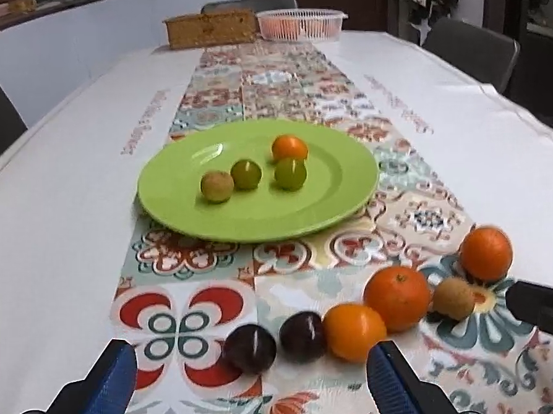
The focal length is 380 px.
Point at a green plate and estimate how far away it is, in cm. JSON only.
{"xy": [331, 210], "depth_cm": 28.3}
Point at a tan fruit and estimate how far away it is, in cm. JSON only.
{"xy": [216, 186], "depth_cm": 31.2}
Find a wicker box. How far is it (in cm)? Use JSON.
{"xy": [210, 29], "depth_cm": 94.0}
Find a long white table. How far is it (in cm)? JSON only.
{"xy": [9, 259], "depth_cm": 30.0}
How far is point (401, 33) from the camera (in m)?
1.975
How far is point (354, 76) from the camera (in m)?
0.630
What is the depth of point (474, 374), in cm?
18.3
